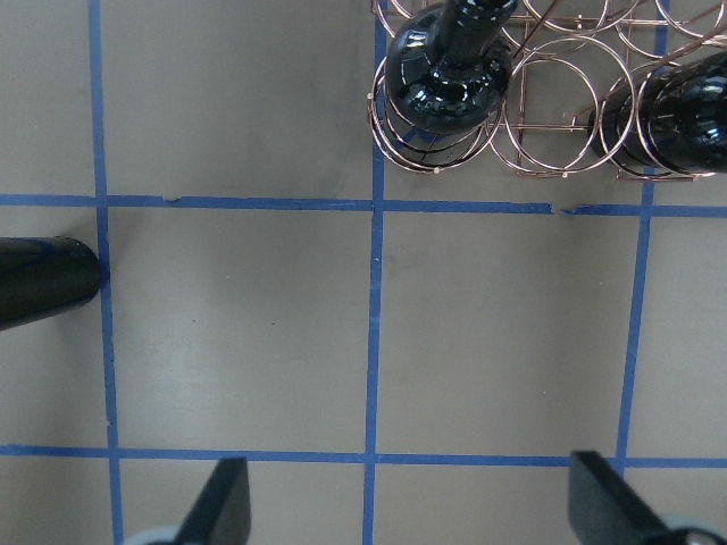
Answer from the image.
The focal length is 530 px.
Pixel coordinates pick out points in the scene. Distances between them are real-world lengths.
(1) Measure the straight-line distance from pixel 702,461 to pixel 394,466. A rough figure will do.
Solution: 29 cm
(2) How far would I have to move to get from pixel 694,204 to pixel 36,304 in a straight line? A rough figure will do.
Solution: 54 cm
(3) Report the depth value at pixel 394,466. A rough figure will do.
Solution: 50 cm
(4) Looking at this photo, what's the depth of pixel 36,304? A rough figure will do.
Solution: 37 cm
(5) I'd like the distance from the camera to pixel 132,323. A rough figure will do.
Solution: 48 cm
(6) the depth at pixel 273,371? A rough figure will do.
Solution: 49 cm
